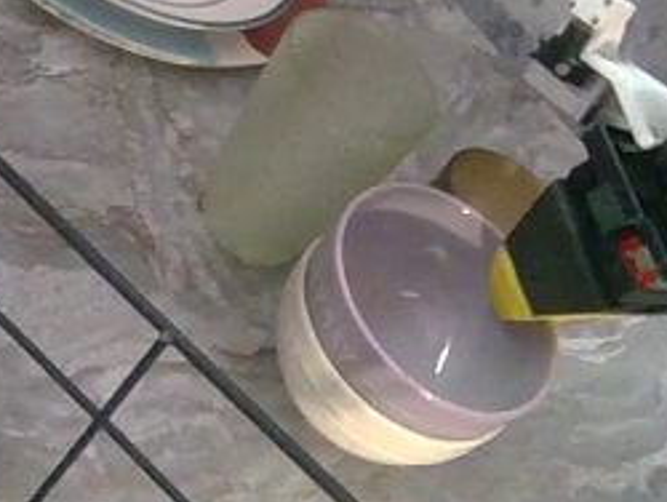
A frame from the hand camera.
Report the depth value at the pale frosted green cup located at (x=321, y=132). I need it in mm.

461

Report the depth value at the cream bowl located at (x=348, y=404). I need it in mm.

431

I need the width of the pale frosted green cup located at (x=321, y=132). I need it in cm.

7.0

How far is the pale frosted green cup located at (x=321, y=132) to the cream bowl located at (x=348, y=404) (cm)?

11.9

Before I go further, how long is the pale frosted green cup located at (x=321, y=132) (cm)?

13.7

